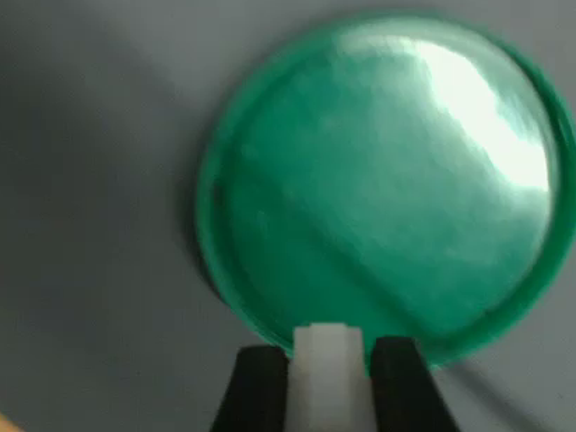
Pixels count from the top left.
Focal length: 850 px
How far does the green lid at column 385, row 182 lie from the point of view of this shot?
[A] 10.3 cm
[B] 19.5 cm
B
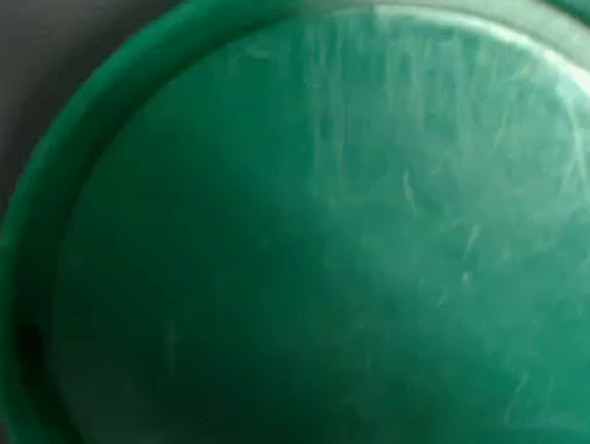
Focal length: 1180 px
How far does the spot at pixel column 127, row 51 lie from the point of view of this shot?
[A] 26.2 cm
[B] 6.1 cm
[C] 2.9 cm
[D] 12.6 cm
D
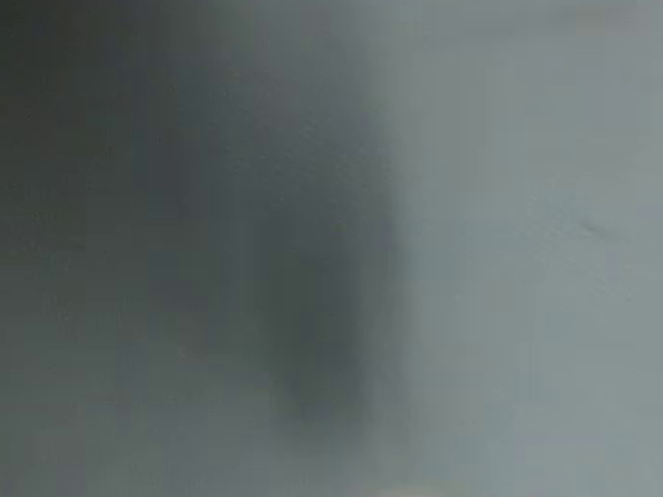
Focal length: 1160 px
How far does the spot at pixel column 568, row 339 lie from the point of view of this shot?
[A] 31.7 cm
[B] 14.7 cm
B
